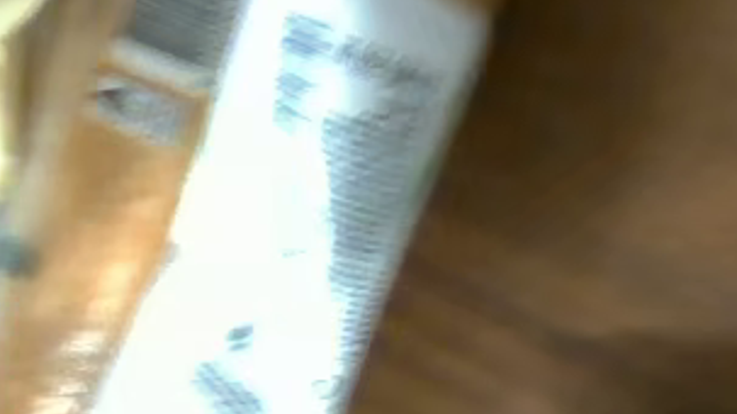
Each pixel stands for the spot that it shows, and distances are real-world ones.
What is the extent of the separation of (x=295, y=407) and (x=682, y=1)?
121mm

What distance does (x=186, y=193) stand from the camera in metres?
0.20

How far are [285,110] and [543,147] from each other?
0.06m

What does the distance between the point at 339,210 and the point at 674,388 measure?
0.265ft

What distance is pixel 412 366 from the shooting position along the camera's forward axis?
19.5cm

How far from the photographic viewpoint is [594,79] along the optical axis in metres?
0.17

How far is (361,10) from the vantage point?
15.0 cm

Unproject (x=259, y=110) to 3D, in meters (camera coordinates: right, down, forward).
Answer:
(-0.022, -0.019, 0.168)

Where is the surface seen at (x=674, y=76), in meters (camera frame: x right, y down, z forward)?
(0.066, -0.028, 0.164)

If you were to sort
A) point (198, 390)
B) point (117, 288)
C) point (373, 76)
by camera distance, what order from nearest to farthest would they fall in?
point (373, 76) < point (198, 390) < point (117, 288)

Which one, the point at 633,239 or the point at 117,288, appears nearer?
the point at 633,239

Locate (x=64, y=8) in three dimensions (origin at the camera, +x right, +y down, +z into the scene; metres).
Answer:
(-0.071, -0.047, 0.204)

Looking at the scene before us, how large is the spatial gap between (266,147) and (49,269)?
79 mm

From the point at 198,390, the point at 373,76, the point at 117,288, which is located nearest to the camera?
the point at 373,76

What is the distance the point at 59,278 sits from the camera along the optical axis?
0.692 ft

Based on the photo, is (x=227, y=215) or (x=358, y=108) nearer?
(x=358, y=108)

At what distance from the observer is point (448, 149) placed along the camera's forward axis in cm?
19.2

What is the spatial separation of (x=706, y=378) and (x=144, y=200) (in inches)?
5.46

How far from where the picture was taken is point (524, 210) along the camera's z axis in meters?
0.18

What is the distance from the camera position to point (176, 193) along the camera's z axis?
0.20 m

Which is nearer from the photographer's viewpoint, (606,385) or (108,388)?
(606,385)

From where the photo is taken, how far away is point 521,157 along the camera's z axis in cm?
18.2

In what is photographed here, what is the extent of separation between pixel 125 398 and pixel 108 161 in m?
0.06
